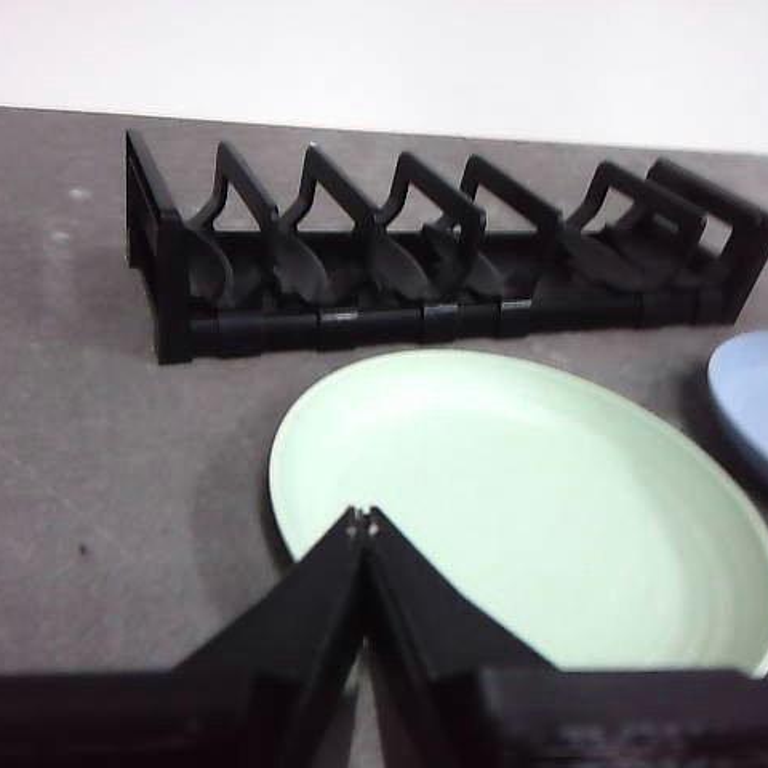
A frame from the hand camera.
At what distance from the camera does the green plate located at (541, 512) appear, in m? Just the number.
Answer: 0.313
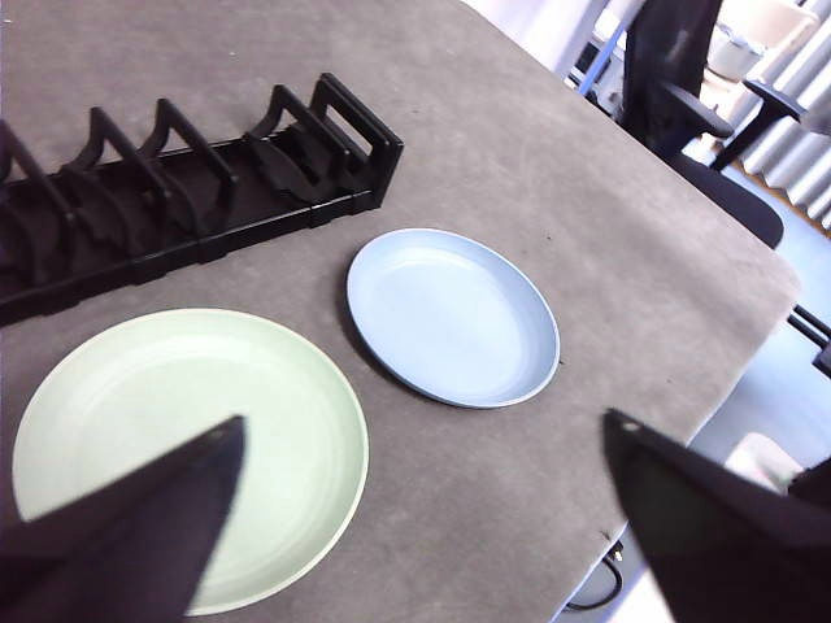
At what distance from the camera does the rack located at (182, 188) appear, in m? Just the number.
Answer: 0.486
